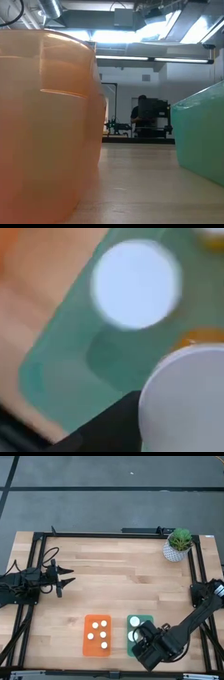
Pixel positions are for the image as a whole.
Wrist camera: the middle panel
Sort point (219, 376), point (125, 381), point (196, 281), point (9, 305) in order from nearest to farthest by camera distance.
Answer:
point (219, 376) < point (196, 281) < point (125, 381) < point (9, 305)

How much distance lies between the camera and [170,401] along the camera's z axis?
0.290ft

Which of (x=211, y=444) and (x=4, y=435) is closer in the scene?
(x=211, y=444)

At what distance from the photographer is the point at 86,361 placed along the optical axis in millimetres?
243

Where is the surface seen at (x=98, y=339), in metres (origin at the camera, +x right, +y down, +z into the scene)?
(-0.009, 0.000, 0.238)

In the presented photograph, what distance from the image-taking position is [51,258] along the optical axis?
244 mm

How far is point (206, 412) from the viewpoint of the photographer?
8.6cm

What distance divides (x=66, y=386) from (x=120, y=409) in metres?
0.167

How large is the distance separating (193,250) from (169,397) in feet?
0.505

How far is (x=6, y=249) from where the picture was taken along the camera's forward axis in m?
0.252

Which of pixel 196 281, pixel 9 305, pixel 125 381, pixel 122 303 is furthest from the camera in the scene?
pixel 9 305

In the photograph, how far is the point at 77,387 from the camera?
0.809ft

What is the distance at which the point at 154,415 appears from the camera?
90 mm

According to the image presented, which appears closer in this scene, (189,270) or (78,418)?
(189,270)

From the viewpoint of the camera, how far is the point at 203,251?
0.689 ft

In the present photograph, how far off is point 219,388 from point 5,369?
0.698 feet

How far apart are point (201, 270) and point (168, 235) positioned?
0.113 ft

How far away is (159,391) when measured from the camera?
0.292 ft

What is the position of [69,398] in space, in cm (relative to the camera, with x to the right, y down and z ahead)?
(-3.2, 4.6, 24.9)

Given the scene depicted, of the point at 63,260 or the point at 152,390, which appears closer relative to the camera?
the point at 152,390

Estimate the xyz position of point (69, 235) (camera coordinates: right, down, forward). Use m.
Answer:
(-0.030, -0.077, 0.239)
